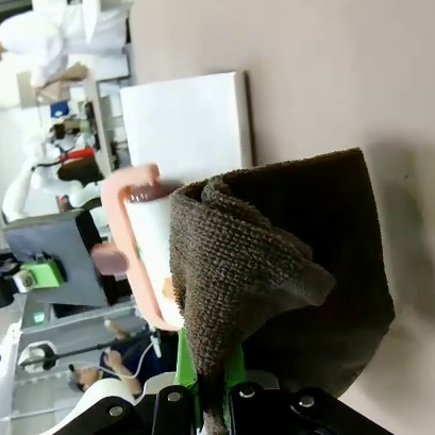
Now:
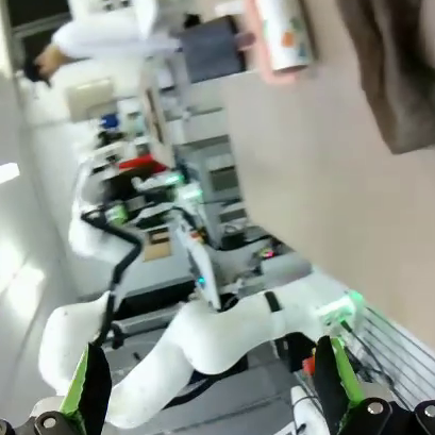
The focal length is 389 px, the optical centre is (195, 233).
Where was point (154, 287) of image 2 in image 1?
hidden
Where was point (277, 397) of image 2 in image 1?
hidden
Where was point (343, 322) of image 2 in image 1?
hidden
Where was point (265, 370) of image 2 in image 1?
hidden
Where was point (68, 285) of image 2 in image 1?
hidden
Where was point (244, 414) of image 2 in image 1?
hidden
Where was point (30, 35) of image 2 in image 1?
out of view
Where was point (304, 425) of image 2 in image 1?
out of view
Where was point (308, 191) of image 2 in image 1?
hidden
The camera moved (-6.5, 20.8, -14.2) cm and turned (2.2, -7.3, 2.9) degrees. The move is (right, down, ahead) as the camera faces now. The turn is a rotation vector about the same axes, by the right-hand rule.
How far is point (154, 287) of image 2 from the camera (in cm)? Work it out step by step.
In image 1: hidden, so can't triangulate
Estimated depth ≈ 613.9 cm
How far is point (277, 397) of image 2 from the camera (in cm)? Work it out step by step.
In image 1: hidden, so can't triangulate
Estimated depth ≈ 382.0 cm
